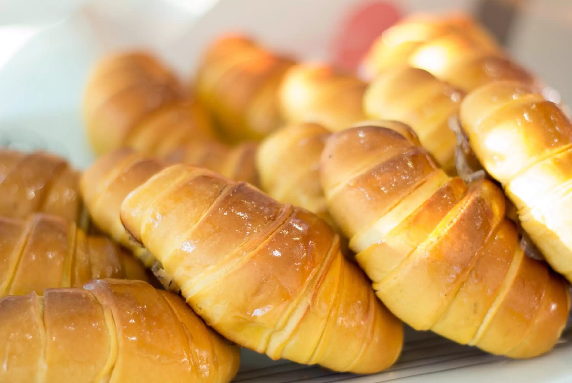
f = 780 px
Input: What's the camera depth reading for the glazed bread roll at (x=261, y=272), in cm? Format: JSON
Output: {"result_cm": 28.4}
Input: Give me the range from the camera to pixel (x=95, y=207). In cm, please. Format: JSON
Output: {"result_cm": 33.7}
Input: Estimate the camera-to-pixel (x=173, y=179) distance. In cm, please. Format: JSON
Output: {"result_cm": 30.0}
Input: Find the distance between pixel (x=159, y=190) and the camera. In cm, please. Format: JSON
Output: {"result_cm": 29.8}
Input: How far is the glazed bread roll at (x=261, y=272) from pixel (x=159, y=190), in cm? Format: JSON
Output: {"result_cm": 5.1}
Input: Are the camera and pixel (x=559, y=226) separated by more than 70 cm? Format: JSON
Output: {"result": false}
